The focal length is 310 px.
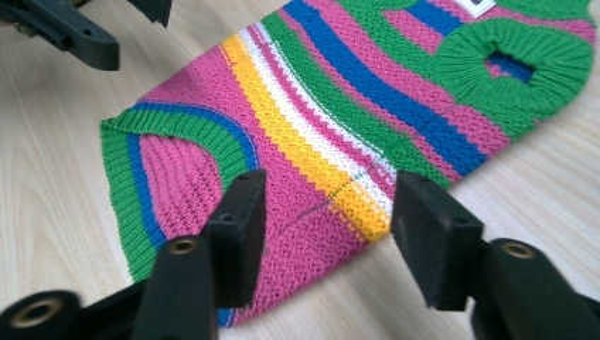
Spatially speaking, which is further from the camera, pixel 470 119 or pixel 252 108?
pixel 252 108

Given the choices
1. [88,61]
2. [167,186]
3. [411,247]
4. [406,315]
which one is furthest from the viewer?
[167,186]

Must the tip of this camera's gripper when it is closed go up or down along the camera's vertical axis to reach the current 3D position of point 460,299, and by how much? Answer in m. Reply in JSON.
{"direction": "down", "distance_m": 0.024}

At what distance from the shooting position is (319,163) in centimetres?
15.2

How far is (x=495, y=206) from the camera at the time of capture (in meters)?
0.13

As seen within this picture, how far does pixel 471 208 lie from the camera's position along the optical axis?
0.436 feet

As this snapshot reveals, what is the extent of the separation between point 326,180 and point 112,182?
130 millimetres

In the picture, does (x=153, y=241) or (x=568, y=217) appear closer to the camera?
(x=568, y=217)

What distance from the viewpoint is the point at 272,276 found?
0.13 m

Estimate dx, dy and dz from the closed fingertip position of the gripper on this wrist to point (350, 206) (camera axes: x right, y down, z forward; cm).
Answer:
(1.4, 1.0, 2.7)

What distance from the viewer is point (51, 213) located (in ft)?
0.62

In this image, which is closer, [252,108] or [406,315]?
[406,315]

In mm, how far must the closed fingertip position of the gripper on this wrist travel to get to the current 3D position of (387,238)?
45

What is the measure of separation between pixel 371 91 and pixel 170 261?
0.13 metres

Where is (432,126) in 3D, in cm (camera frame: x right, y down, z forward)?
(6.3, -2.0, 14.5)

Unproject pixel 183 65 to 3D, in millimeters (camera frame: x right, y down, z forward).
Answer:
(-83, -74, 218)

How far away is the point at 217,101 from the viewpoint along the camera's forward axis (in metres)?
0.18

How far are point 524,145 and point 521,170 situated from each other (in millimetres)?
13

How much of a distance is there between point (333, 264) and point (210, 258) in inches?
3.00

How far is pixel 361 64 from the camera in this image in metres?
0.17

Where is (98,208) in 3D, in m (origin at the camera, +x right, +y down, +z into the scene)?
(-0.119, 0.023, 0.181)

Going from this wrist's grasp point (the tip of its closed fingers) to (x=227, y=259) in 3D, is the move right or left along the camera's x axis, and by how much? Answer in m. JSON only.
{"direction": "left", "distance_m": 0.026}

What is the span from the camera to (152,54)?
23.1 cm

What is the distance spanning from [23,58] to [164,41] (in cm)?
14.5

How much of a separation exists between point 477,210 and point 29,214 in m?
0.25

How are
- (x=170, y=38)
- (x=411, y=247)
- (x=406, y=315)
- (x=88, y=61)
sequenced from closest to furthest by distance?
1. (x=411, y=247)
2. (x=406, y=315)
3. (x=88, y=61)
4. (x=170, y=38)

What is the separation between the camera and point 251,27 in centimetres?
20.5
